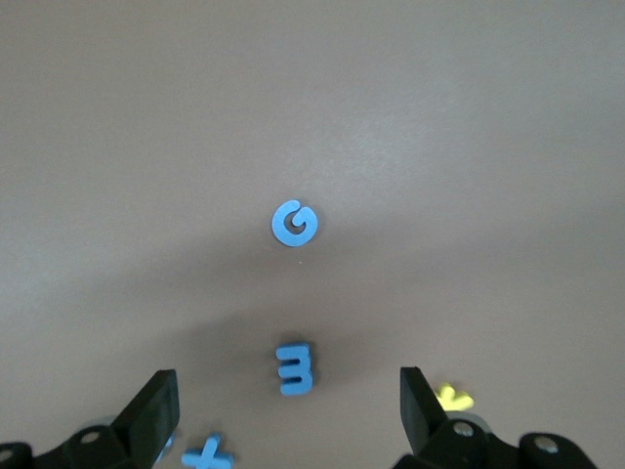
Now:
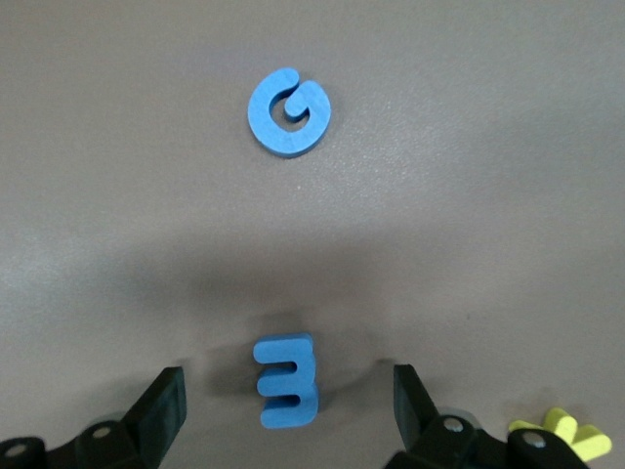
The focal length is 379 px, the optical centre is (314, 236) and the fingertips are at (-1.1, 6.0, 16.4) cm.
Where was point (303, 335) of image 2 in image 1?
[303, 344]
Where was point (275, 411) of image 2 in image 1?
[288, 385]
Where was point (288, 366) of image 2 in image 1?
[295, 361]
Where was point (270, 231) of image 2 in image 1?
[282, 286]
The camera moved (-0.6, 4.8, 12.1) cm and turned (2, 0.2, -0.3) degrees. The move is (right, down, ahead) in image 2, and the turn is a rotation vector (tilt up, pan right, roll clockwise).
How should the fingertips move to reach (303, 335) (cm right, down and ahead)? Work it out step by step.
In image 1: (303, 344)
Lens distortion: small
With the camera's turn undone = (303, 344) rotated by (-2, -0.2, 0.3) degrees = (301, 358)
Shift in y = 358 - 335 = 23 px
Pixels from centre = 358 - 236 = 122 px
Depth = (focal length * move down - pixels from centre * move ahead) / shift = (379 * 4.8 - 122 * 12.1) / 23 = (1819.2 - 1476.2) / 23 = 343 / 23 = 14.9 cm
Right of the camera = (x - centre x) * depth / focal length = (303 - 314) * 14.9 / 379 = -0.4 cm
Down from the camera = (y - centre y) * depth / focal length = (335 - 236) * 14.9 / 379 = 3.9 cm
From the fingertips = (right, down, depth) - fingertips = (-0.4, 3.9, 14.9) - (-1.1, 6.0, 16.4) = (0.7, -2.1, -1.5) cm
If I closed now, would that point be between the fingertips? no
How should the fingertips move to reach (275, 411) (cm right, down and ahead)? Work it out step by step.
In image 1: (288, 385)
Lens distortion: small, but the shift is too small to rely on once the turn is undone
Depth by eye: about 14.4 cm
Right of the camera = (x - centre x) * depth / focal length = (275 - 314) * 14.4 / 379 = -1.5 cm
Down from the camera = (y - centre y) * depth / focal length = (411 - 236) * 14.4 / 379 = 6.6 cm
From the fingertips = (right, down, depth) - fingertips = (-1.5, 6.6, 14.4) - (-1.1, 6.0, 16.4) = (-0.4, 0.6, -2.0) cm
If I closed now, would that point be between the fingertips? yes
